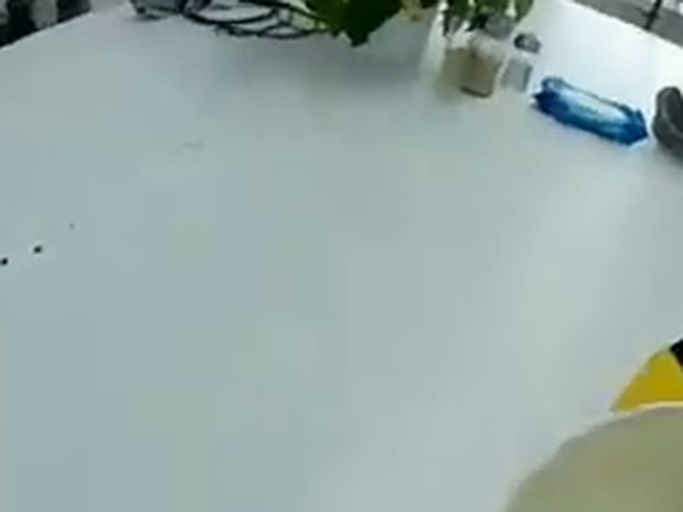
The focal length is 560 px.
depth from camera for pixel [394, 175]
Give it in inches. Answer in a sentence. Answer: That's 22.7 in.
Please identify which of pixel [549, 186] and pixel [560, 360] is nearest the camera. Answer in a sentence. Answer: It looks like pixel [560, 360] is nearer.
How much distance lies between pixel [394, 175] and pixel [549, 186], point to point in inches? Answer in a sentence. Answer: I'd say 7.3 in.
